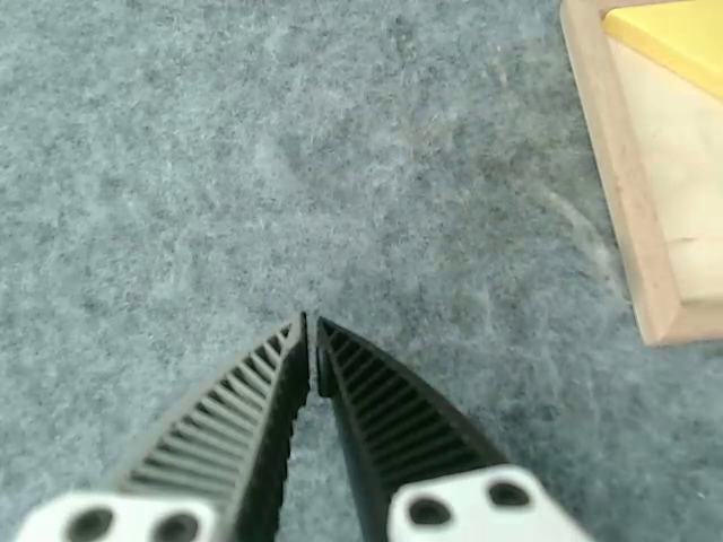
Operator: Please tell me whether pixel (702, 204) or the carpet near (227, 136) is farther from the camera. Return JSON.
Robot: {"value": "carpet near (227, 136)"}
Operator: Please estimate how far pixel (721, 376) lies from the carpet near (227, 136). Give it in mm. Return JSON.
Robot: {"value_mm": 170}
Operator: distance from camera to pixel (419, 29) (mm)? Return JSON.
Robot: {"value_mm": 187}
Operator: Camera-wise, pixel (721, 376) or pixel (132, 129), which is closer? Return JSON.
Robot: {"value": "pixel (721, 376)"}
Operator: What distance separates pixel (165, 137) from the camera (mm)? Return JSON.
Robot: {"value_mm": 183}
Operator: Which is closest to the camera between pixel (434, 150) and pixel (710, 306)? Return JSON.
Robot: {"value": "pixel (710, 306)"}
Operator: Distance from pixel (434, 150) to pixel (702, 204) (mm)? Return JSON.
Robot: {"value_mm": 82}
